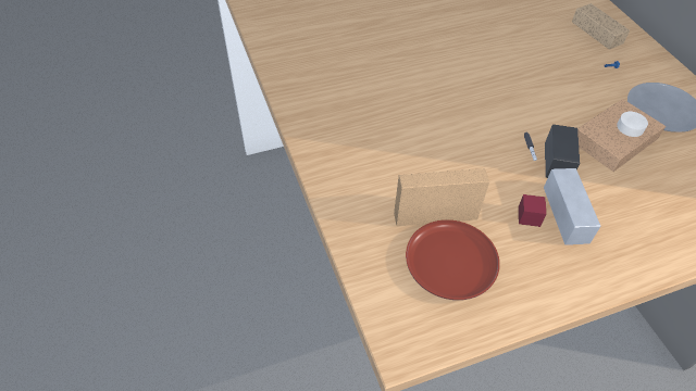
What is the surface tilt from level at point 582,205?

0 degrees

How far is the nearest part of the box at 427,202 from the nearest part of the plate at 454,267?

0.6 cm

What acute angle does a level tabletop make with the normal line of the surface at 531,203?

90 degrees

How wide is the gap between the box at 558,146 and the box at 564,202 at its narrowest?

1.3 cm

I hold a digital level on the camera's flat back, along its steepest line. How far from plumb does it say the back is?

51 degrees

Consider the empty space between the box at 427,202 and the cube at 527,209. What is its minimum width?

6.6 cm

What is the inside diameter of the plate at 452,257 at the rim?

13.5 cm

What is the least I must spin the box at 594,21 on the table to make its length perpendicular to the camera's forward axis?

61 degrees

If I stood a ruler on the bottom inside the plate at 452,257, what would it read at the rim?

1.2 cm

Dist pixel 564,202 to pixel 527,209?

5.6 cm

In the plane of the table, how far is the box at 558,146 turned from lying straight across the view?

78 degrees

